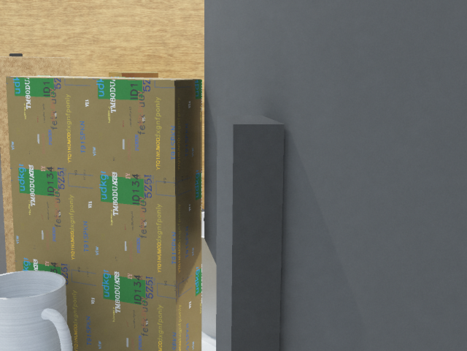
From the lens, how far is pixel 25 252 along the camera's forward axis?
0.683 m

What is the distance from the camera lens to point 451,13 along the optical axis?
0.153 metres

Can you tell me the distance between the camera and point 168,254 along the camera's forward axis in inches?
24.20

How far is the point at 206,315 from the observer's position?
740 millimetres

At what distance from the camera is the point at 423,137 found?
6.64 inches

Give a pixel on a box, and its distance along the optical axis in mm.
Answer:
(112, 204), 631 mm

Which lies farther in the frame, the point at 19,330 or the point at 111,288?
the point at 111,288

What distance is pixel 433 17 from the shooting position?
0.531ft

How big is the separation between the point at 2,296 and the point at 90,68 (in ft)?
12.842

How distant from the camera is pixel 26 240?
2.231 feet

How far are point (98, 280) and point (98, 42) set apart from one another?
389.6cm

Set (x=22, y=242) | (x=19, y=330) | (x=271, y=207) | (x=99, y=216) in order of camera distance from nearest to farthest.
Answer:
(x=271, y=207), (x=19, y=330), (x=99, y=216), (x=22, y=242)

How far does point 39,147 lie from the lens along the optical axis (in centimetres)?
65.5

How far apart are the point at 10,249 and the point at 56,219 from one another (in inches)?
111.11

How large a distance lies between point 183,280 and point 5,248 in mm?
2881

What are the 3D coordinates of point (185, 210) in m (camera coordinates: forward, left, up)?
(0.625, 0.047, -0.034)

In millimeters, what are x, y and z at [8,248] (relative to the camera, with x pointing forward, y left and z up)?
(3284, 1151, -371)

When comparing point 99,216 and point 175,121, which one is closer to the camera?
point 175,121
